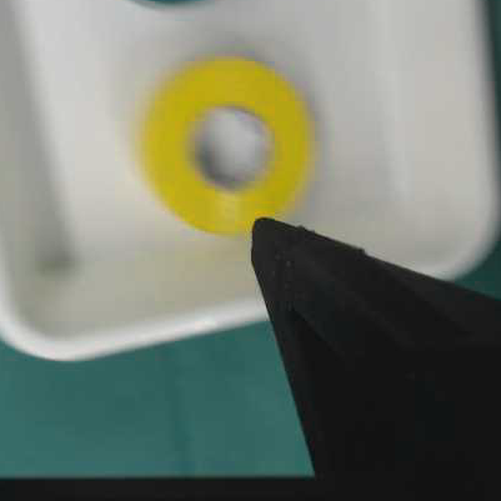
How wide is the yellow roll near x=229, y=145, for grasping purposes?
7.5 cm

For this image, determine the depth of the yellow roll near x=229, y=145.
34.9 cm

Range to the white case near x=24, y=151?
33.9 cm

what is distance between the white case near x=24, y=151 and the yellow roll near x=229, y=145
8.7 cm

